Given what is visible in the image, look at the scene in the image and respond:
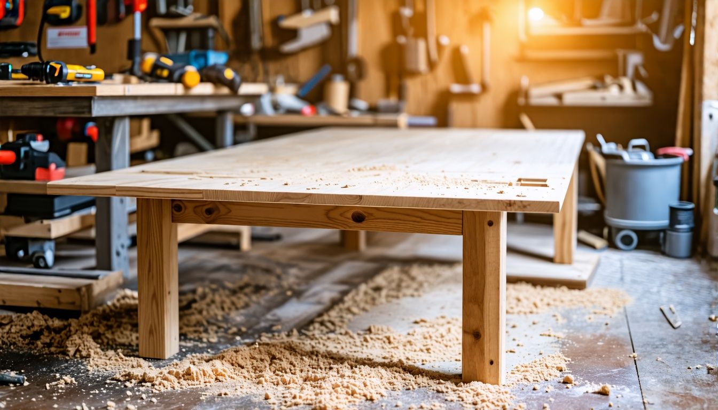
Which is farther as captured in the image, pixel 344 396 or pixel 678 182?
pixel 678 182

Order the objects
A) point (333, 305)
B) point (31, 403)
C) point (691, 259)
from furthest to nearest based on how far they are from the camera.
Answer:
1. point (691, 259)
2. point (333, 305)
3. point (31, 403)

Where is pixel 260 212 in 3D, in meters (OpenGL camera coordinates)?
(-0.32, -0.02, -2.51)

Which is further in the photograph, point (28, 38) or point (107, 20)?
point (107, 20)

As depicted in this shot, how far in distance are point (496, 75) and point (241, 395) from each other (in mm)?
3938

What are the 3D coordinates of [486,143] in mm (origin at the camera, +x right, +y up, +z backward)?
(673, 326, -4027)

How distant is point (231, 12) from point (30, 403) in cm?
432

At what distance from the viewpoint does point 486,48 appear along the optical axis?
5.64 meters

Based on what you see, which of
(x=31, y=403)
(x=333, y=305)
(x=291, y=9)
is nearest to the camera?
(x=31, y=403)

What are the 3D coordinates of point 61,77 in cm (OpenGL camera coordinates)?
(-121, 52, -312)

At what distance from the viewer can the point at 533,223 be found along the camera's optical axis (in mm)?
5496

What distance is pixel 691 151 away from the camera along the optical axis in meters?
4.65

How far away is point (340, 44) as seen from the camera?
603cm

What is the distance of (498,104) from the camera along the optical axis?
18.9ft

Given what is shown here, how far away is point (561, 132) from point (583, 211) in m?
0.76

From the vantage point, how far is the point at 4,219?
12.4ft

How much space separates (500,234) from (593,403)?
587 millimetres

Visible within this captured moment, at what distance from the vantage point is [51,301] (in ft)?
10.5

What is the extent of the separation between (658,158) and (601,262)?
0.86 meters

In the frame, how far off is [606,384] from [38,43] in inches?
113

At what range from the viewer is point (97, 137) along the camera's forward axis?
3.52 m

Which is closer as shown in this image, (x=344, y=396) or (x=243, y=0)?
(x=344, y=396)

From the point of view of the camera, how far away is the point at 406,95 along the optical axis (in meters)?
5.92
